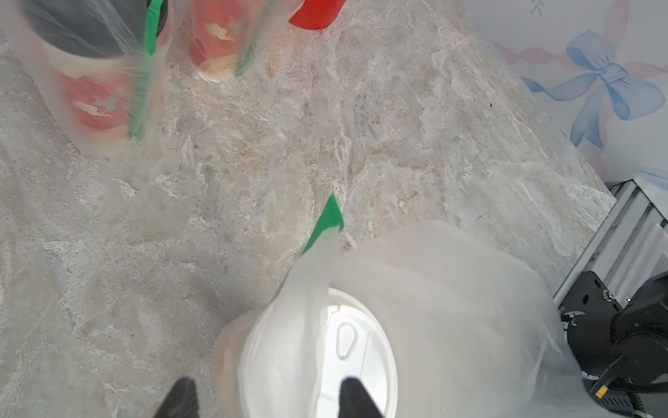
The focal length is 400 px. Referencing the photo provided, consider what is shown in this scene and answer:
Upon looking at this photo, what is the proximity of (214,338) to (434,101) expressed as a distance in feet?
1.341

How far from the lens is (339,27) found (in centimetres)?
53.4

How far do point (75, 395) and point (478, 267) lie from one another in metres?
0.440

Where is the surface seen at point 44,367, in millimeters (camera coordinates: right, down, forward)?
(-229, 117, 297)

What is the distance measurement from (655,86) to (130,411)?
74.7 centimetres

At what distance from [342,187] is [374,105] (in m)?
0.124

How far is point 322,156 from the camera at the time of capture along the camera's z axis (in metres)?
0.467

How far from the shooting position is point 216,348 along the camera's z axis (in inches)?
13.97

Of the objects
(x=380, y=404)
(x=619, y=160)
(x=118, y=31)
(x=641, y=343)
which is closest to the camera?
(x=118, y=31)

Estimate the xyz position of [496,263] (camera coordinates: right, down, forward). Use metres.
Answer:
(0.194, 0.059, 0.536)

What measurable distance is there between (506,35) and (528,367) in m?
0.489

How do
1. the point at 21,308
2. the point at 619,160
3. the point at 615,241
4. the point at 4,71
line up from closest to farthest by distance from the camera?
the point at 21,308, the point at 4,71, the point at 615,241, the point at 619,160

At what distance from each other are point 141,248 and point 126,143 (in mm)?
95

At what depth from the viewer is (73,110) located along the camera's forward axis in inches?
11.24

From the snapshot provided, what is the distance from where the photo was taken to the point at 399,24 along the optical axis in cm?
58.7

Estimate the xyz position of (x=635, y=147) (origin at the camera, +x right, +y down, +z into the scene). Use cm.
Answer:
(45.1, -9.3, 68.0)

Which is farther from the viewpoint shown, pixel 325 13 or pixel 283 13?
pixel 325 13

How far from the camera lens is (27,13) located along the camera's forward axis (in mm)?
195

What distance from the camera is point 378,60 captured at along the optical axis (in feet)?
1.799

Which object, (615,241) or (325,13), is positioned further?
(615,241)

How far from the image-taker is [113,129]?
0.320 meters

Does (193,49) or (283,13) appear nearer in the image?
(283,13)

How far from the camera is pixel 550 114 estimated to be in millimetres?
731
